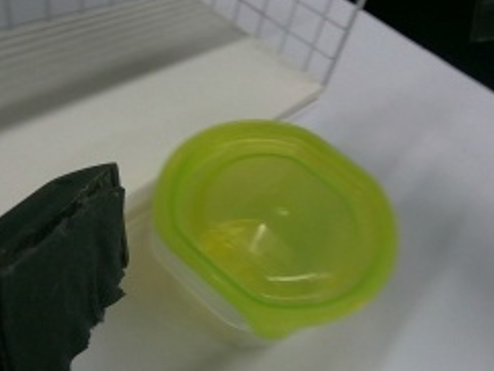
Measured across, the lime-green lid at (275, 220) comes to 10.1 centimeters.
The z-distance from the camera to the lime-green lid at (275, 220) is 19.7 centimeters.
